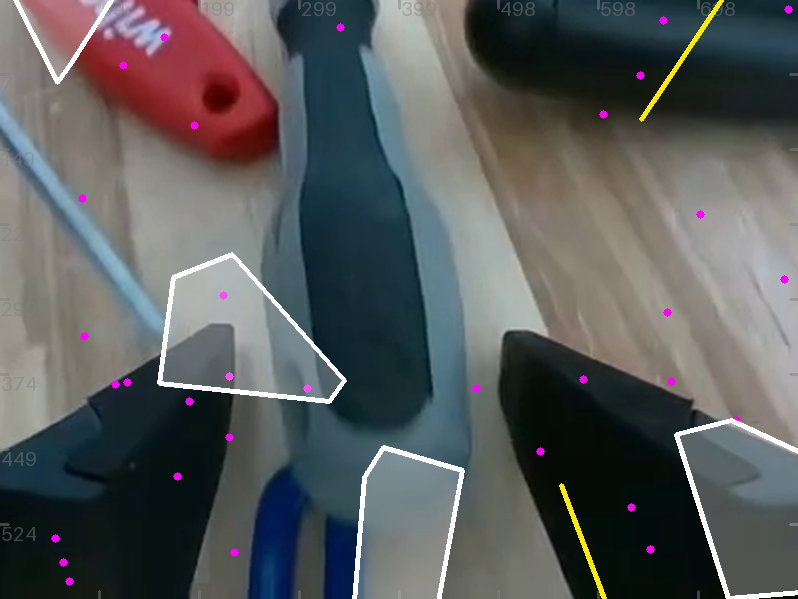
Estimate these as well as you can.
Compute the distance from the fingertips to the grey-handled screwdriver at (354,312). 2.4 cm
